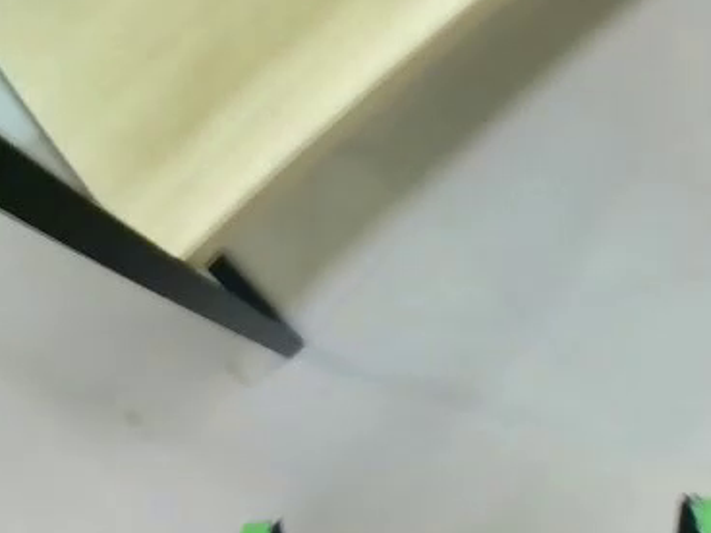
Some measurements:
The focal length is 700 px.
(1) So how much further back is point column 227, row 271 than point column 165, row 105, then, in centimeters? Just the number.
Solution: 15.6
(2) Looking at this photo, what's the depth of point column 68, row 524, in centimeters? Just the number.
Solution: 33.3
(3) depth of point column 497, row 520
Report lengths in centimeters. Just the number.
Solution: 31.5
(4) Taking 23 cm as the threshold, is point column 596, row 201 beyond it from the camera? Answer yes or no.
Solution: Yes
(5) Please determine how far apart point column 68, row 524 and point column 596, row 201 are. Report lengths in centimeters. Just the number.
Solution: 32.4
